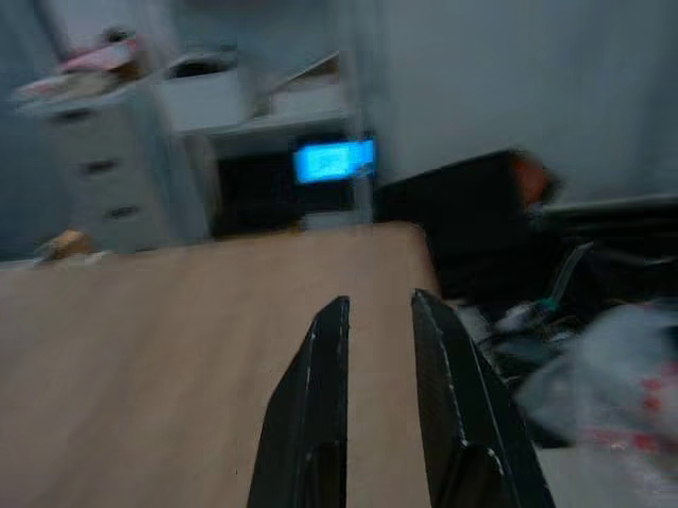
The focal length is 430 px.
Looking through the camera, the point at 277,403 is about 7.6 centimeters away.
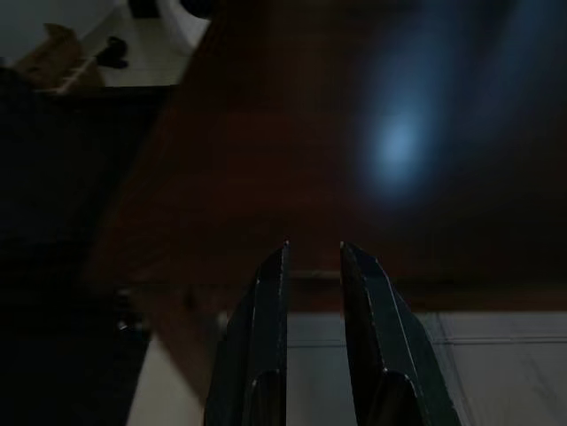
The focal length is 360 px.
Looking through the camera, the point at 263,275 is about 9.2 centimeters away.
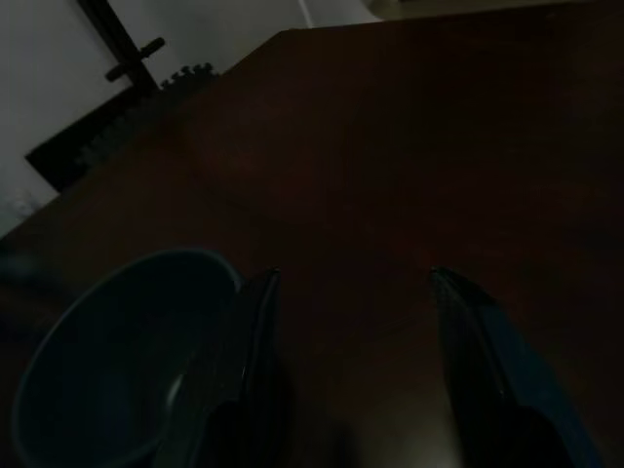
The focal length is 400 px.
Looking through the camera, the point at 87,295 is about 19.6 centimeters away.
